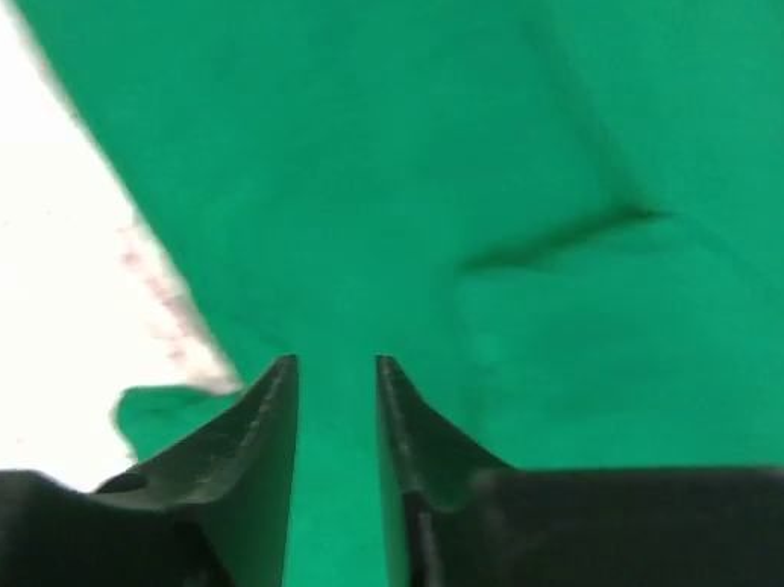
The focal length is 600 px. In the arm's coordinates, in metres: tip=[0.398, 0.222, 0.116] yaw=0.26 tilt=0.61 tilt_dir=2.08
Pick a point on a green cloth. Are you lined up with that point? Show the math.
Green cloth: pixel (526, 160)
Going straight down, the gripper lands at: (386, 271)
Gap right in the picture ≈ 0.052 m
Gap up in the picture ≈ 0.045 m
Picture right, in the arm's axes = (cos(yaw), sin(yaw)) = (cos(0.26), sin(0.26)) = (0.966, 0.257)
Picture up, in the arm's axes = (-sin(yaw), cos(yaw)) = (-0.257, 0.966)
Move = gap right · picture right + gap up · picture up = 0.052 · (0.966, 0.257) + 0.045 · (-0.257, 0.966) = (0.039, 0.057) m
Goal = tip + move = (0.398, 0.222) + (0.039, 0.057) = (0.437, 0.279) m
Distance to move = √(0.039² + 0.057²) = 0.069 m
Lined up (within 0.02 m)? 0.069 ≥ 0.02, so no
